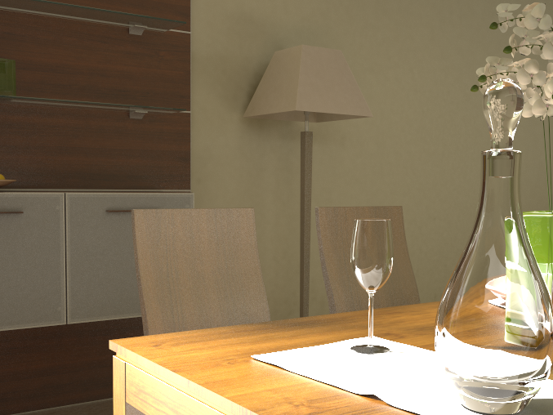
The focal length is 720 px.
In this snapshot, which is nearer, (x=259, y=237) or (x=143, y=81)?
(x=143, y=81)

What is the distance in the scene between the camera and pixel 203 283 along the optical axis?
1.88m

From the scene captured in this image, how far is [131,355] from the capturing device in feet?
4.14

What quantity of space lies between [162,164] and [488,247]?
2955mm

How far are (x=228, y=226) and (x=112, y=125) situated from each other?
180cm

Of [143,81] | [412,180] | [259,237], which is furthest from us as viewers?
[412,180]

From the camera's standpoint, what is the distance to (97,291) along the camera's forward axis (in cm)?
319

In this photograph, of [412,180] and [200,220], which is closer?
[200,220]

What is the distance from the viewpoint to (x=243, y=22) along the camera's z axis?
401 centimetres

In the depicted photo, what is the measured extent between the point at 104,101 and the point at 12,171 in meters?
0.56

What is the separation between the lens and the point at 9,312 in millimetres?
2986

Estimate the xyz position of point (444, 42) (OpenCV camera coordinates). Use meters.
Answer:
(1.12, -1.10, 4.87)

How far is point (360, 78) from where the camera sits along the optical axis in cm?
448

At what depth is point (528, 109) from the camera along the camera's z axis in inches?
49.5

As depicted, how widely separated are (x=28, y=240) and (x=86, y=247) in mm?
249

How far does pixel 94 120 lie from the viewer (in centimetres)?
352

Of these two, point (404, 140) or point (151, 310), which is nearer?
point (151, 310)

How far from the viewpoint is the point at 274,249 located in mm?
4165

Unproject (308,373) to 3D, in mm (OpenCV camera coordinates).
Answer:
(49, 256, 1104)

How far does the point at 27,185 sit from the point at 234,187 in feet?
3.67

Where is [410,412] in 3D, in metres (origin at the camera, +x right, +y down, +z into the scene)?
(0.17, 0.27, 0.93)

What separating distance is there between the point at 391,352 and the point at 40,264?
84.9 inches

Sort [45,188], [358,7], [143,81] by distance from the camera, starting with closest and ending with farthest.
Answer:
[45,188], [143,81], [358,7]
